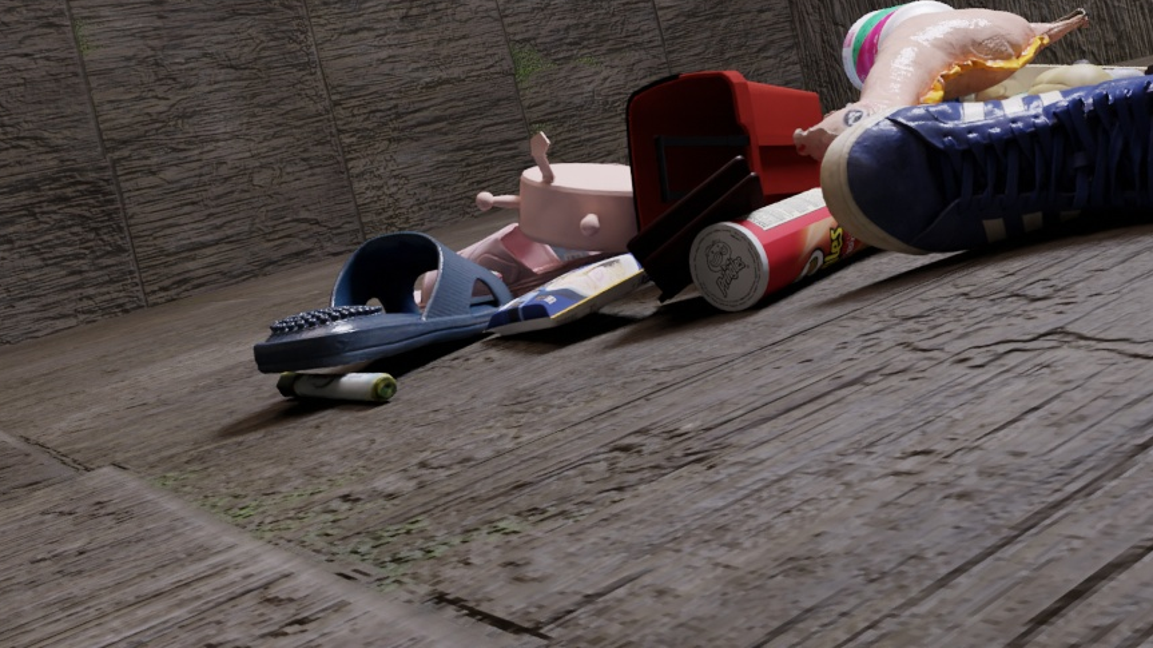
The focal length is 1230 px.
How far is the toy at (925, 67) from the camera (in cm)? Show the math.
Edge pixels: (793, 134), (1083, 11)
Physical span across the line of sight ~ 23.3 cm
Span in pixels = sqrt((1083 - 793)**2 + (134 - 11)**2) = 315 px
Depth = focal length * physical span / span in pixels = 1230 * 23.3 / 315 = 91.0 cm
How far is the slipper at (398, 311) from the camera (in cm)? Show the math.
Edge pixels: (253, 352), (507, 287)
Physical span across the line of sight ~ 17.9 cm
Span in pixels = sqrt((507 - 253)**2 + (352 - 287)**2) = 262 px
Depth = focal length * physical span / span in pixels = 1230 * 17.9 / 262 = 84.0 cm
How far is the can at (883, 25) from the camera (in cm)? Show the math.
Edge pixels: (850, 82), (943, 2)
Physical span across the line of sight ~ 11.5 cm
Span in pixels = sqrt((943 - 850)**2 + (82 - 2)**2) = 123 px
Depth = focal length * physical span / span in pixels = 1230 * 11.5 / 123 = 115.0 cm
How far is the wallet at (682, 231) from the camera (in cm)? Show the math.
Edge pixels: (646, 274), (759, 178)
Physical span across the line of sight ~ 9.1 cm
Span in pixels = sqrt((759 - 646)**2 + (274 - 178)**2) = 148 px
Depth = focal length * physical span / span in pixels = 1230 * 9.1 / 148 = 75.6 cm
